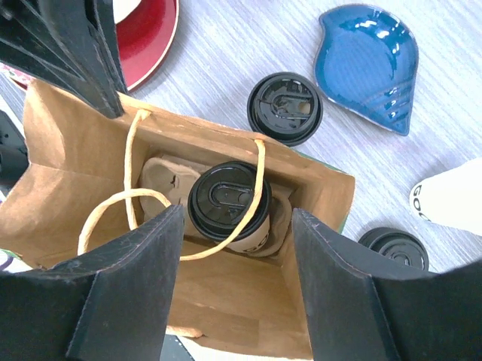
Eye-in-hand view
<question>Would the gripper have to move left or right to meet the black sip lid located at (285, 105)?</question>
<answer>Right.</answer>
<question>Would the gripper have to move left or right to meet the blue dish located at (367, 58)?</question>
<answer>Right.</answer>
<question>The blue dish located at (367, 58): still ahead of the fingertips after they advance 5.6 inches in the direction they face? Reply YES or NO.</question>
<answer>YES.</answer>
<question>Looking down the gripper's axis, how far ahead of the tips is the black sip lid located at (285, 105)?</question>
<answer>7.8 inches.</answer>
